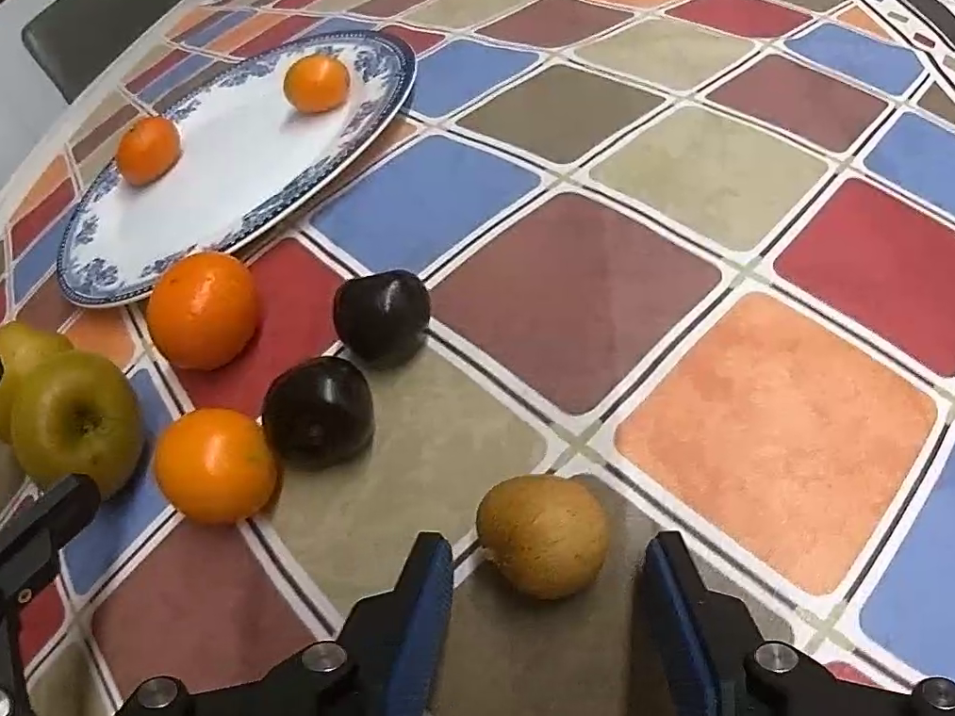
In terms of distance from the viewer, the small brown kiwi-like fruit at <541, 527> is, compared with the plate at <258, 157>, closer.
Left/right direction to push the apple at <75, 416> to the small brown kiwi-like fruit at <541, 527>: right.
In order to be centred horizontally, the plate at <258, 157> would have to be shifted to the right.
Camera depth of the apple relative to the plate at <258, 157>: closer.
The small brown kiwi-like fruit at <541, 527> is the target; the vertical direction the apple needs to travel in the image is down.
